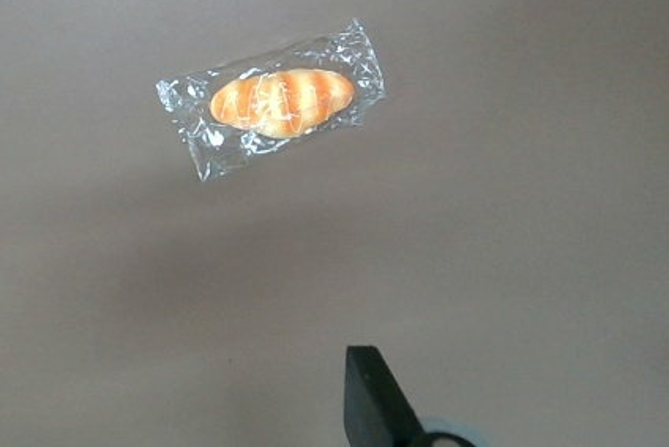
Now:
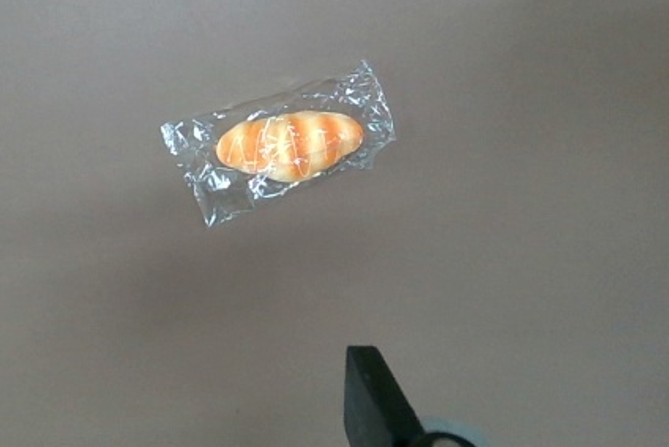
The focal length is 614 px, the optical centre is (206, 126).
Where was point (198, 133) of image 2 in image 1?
[192, 90]
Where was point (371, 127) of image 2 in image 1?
[361, 84]
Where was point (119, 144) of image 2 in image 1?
[115, 101]
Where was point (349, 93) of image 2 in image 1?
[340, 51]
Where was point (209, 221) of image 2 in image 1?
[203, 176]
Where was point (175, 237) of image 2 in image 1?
[170, 193]
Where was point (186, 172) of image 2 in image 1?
[181, 128]
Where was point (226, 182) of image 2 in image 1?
[220, 138]
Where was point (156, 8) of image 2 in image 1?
out of view
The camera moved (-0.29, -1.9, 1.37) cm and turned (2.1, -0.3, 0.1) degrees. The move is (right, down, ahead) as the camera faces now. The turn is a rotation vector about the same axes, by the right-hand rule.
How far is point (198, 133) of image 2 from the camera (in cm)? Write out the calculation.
Match in image 1: (192, 90)
Lens distortion: small
Corrected for the turn = (192, 90) rotated by (-2.1, 0.3, -0.1) degrees = (195, 113)
Parallax in y = 113 - 133 = -20 px
Pixels from centre = 113 - 126 = -13 px
Depth = (focal length * move down - pixels from centre * move ahead) / parallax = (614 * (-1.9) - (-13) * 1.37) / (-20) = (-1166.6 - (-17.81)) / (-20) = -1148.79 / (-20) = 57.4 cm
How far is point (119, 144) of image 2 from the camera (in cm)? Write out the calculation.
Match in image 1: (115, 101)
Lens distortion: small
Corrected for the turn = (115, 101) rotated by (-2.1, 0.3, -0.1) degrees = (118, 124)
Parallax in y = 124 - 144 = -20 px
Pixels from centre = 124 - 126 = -2 px
Depth = (focal length * move down - pixels from centre * move ahead) / parallax = (614 * (-1.9) - (-2) * 1.37) / (-20) = (-1166.6 - (-2.74)) / (-20) = -1163.86 / (-20) = 58.2 cm
